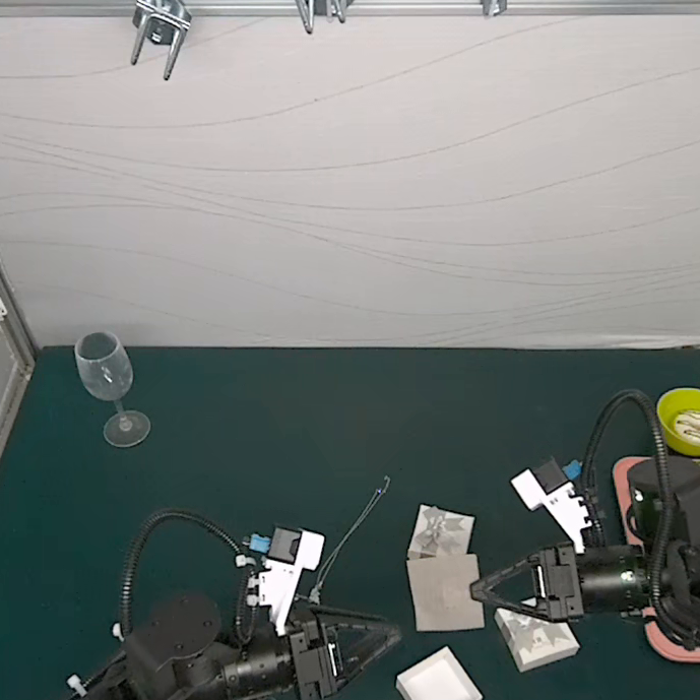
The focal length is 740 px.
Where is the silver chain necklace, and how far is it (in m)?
(342, 543), 1.012 m
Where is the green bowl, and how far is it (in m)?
(693, 422), 1.108 m
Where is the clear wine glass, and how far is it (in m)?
(103, 360), 0.988 m
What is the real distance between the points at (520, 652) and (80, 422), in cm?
72.6
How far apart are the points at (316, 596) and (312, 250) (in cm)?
50.8
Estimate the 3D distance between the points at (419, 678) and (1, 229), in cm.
84.8
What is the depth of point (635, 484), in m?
0.610
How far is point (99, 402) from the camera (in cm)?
105.5
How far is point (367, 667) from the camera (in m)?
0.647
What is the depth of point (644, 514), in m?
0.612
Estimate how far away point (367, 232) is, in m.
1.126
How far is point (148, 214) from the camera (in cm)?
105.8
